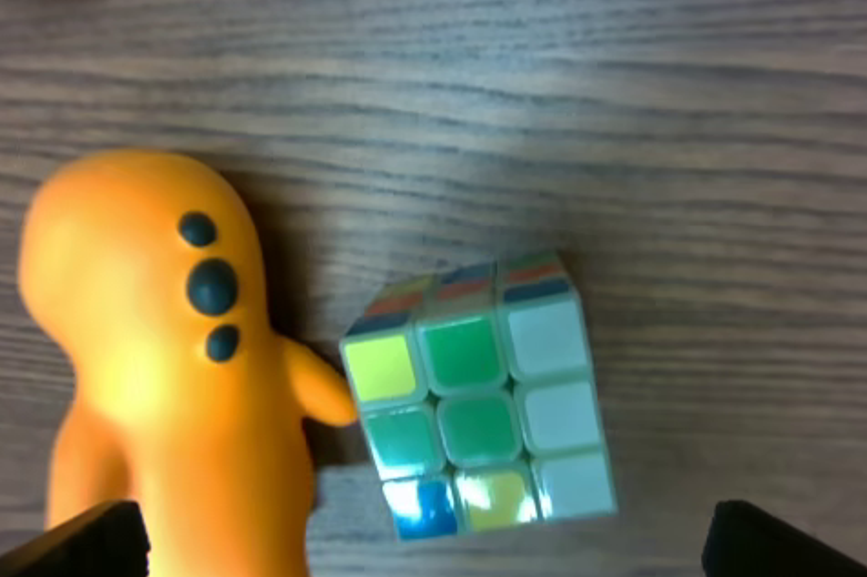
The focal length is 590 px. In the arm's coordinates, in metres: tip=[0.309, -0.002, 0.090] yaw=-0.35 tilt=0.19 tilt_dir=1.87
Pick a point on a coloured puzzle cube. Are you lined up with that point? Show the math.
Coloured puzzle cube: pixel (465, 344)
Going straight down, the gripper lands at: (440, 413)
Gap right in the picture ≈ 0.005 m
Gap up in the picture ≈ 0.018 m
Picture right, in the arm's axes = (cos(yaw), sin(yaw)) = (cos(-0.35), sin(-0.35)) = (0.939, -0.343)
Picture up, in the arm's axes = (-sin(yaw), cos(yaw)) = (0.343, 0.939)
Move = gap right × picture right + gap up × picture up = 0.005 × (0.939, -0.343) + 0.018 × (0.343, 0.939) = (0.011, 0.015) m
Target = tip + move = (0.309, -0.002) + (0.011, 0.015) = (0.320, 0.013) m
Distance to move = √(0.011² + 0.015²) = 0.019 m
Lined up (within 0.02 m)? 0.019 < 0.02, so yes
